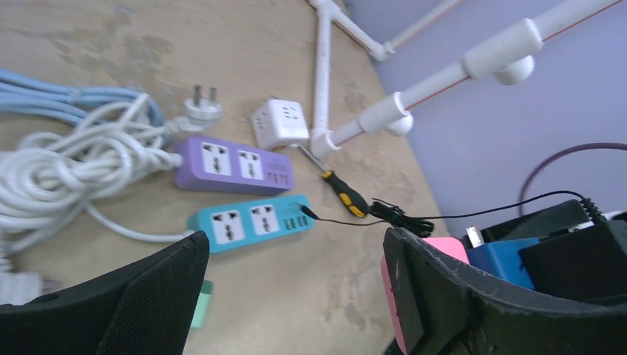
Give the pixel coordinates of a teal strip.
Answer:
(251,220)

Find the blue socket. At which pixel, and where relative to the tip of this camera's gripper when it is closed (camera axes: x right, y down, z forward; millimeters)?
[499, 260], offset (114, 23, 36)

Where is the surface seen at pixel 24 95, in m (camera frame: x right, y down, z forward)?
(-0.245, -0.071, 0.262)

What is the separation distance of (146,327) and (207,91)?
38.4 centimetres

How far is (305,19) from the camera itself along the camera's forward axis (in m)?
0.64

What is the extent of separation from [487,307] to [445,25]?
0.77 m

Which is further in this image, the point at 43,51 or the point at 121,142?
the point at 43,51

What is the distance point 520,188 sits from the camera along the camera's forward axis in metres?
0.68

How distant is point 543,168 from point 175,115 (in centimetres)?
69.2

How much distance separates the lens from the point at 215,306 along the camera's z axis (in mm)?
339

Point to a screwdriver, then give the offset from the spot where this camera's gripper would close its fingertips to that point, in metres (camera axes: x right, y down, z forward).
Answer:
[344, 194], offset (0.050, -0.002, 0.369)

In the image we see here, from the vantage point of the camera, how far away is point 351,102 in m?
0.66

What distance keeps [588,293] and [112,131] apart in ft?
1.11

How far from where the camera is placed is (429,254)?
10.9cm

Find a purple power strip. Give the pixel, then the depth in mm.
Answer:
(229,163), 348 mm

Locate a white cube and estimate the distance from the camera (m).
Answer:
[281,124], 0.415 m

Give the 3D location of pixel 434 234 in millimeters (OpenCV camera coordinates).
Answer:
(262, 121, 716)

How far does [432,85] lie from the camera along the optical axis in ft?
1.20

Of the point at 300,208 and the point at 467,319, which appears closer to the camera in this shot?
the point at 467,319

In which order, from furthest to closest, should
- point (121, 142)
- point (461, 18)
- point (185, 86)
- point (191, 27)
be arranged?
point (461, 18)
point (191, 27)
point (185, 86)
point (121, 142)

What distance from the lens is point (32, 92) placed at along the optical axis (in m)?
0.27

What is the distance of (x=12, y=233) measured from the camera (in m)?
0.25
